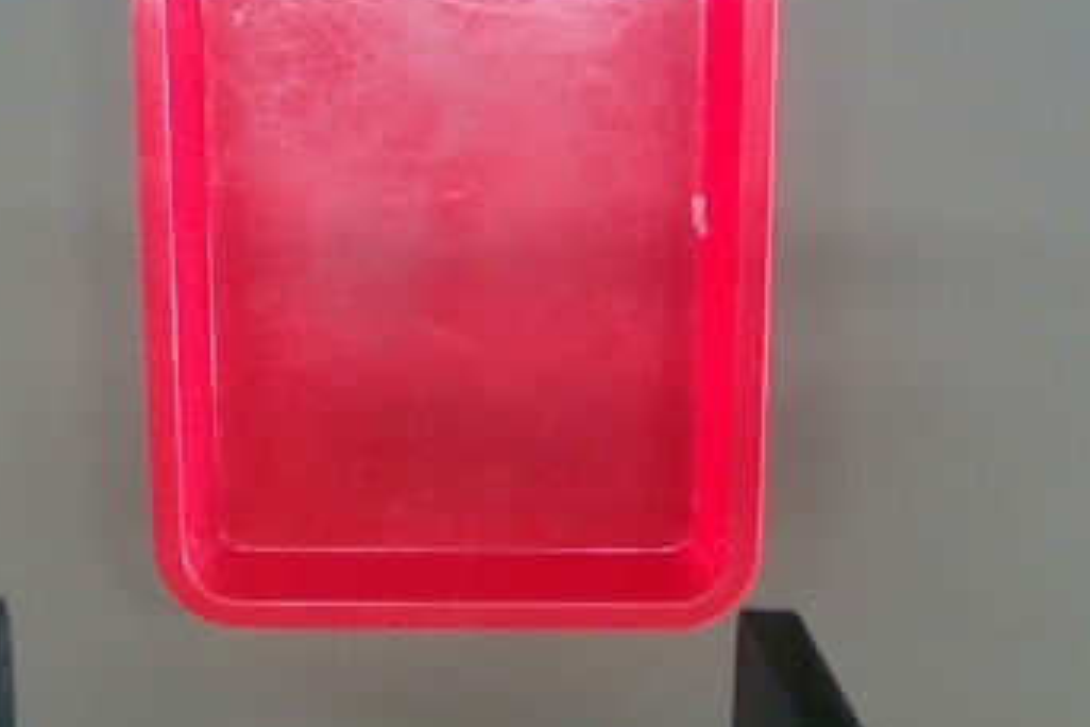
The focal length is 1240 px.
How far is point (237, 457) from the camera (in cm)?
56.5
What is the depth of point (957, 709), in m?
0.577
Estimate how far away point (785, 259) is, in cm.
54.9
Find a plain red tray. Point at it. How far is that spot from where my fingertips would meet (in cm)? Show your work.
Where the fingertips would meet: at (385, 636), depth ≈ 16.4 cm
Plain red tray: at (454, 87), depth ≈ 54.1 cm
Ahead = object depth - fingertip depth = 54.1 - 16.4 = 37.7 cm
Right of the fingertips ≈ 0.5 cm
Down from the fingertips ≈ -10.3 cm
Straight-line distance = √(ahead² + right² + down²) = √(37.7² + 0.5² + (-10.3)²) = 39.1 cm
